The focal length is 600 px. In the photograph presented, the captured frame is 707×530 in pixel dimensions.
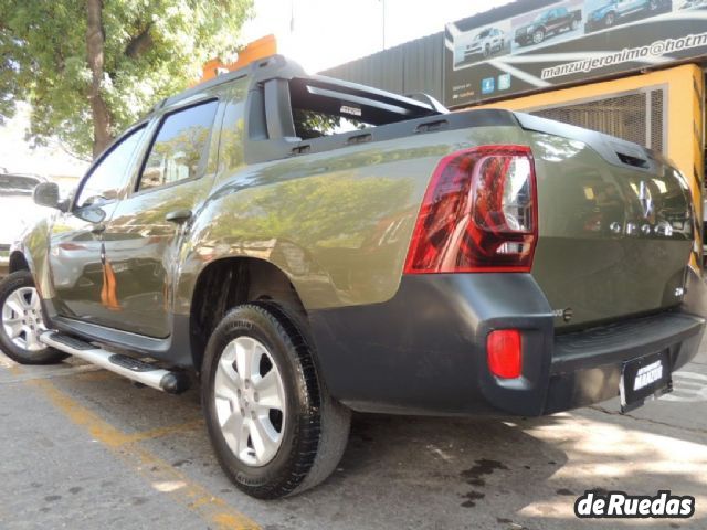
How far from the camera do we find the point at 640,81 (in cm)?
840

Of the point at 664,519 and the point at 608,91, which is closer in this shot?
the point at 664,519

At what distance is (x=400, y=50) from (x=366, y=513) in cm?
1076

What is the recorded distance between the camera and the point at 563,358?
6.51 ft

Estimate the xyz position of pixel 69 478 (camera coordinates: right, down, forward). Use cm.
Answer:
(-130, 97, 271)

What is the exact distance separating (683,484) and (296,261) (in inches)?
80.2

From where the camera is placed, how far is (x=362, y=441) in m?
3.21

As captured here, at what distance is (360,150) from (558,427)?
216cm

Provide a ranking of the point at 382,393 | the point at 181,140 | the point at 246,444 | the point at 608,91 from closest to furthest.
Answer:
the point at 382,393 → the point at 246,444 → the point at 181,140 → the point at 608,91

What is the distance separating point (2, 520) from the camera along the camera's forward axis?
7.64 feet

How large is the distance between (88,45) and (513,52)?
713 centimetres

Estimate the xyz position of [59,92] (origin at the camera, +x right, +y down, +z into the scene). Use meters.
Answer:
(-5.31, -3.12, 10.73)

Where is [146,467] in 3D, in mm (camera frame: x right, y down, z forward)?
(-990, 969, 2844)

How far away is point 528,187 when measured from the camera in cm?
201

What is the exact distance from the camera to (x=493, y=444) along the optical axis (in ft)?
10.4

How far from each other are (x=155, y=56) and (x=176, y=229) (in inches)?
381

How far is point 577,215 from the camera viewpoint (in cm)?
215

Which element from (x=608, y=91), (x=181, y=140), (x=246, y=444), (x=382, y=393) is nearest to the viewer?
(x=382, y=393)

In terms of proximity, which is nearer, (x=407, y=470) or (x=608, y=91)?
(x=407, y=470)

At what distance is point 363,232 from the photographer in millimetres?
2111

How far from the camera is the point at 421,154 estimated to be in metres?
2.07

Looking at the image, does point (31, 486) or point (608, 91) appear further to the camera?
point (608, 91)

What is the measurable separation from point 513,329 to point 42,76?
1312 centimetres
